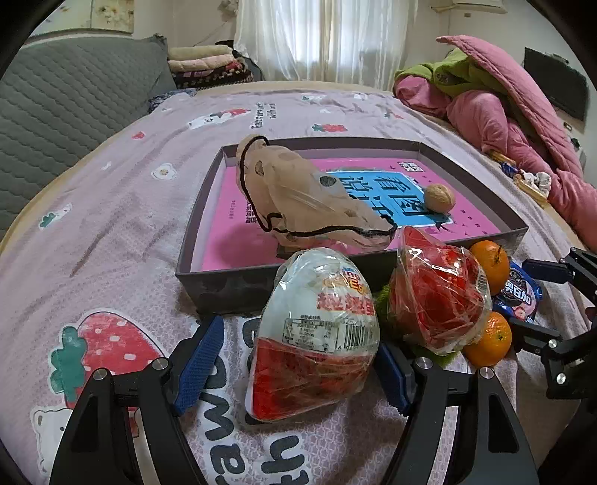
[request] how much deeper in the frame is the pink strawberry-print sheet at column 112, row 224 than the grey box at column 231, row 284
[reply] 7.7 cm
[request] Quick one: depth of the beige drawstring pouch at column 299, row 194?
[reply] 10.5 cm
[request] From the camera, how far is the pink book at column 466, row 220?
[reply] 18.8 cm
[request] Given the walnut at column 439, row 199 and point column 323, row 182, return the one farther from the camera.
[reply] the walnut at column 439, row 199
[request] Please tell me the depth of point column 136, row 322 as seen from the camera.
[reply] 11.6 cm
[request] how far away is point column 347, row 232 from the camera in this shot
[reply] 10.5 cm
